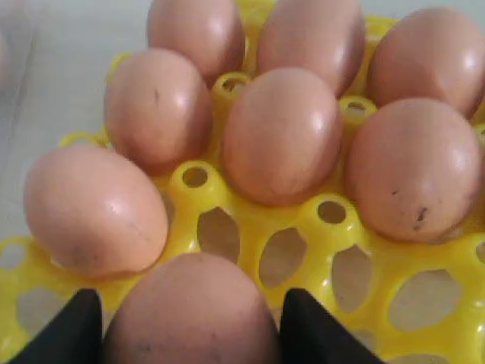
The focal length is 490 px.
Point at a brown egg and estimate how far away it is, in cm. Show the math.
Pixel: (313, 31)
Edge pixels: (268, 18), (364, 47)
Size in pixels = √((364 - 268)² + (47 - 18)²) = 100 px
True size ≈ 3.9 cm
Depth = focal length × true size / size in pixels = 490 × 3.9 / 100 = 19.1 cm
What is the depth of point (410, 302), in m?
0.180
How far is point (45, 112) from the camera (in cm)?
26.5
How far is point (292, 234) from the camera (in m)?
0.180
